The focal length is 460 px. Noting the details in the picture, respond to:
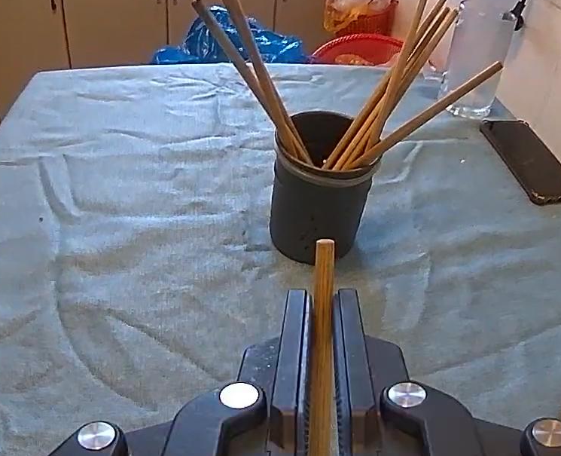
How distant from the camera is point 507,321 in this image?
34.8cm

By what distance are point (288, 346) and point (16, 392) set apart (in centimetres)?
27.3

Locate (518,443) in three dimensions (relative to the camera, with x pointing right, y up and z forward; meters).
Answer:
(0.041, -0.040, 0.068)

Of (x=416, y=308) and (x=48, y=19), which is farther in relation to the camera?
(x=48, y=19)

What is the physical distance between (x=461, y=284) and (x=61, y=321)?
32.9cm

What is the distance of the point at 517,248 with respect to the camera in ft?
1.350

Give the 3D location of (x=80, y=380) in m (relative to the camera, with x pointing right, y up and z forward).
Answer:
(-0.141, -0.108, 0.291)

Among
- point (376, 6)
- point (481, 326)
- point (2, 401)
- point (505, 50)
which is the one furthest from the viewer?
point (376, 6)

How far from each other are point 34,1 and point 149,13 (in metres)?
0.425

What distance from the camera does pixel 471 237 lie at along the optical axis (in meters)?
0.421

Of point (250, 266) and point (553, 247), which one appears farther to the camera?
point (553, 247)

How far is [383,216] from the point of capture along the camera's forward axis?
0.437 meters

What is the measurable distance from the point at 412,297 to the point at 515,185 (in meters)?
0.228

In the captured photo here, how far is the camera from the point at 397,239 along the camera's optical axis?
0.415 metres

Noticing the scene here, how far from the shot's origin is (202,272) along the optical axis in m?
0.373

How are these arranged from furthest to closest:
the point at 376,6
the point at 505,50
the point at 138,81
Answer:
the point at 376,6, the point at 138,81, the point at 505,50

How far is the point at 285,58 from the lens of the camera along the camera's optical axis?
82.5 cm

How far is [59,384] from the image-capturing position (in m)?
0.285

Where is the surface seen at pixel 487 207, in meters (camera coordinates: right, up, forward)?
(0.218, 0.019, 0.456)

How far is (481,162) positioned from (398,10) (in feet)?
3.101

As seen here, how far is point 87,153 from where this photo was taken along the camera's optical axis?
47.5 cm

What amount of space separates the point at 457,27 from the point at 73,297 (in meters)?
0.550

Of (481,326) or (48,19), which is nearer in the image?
(481,326)
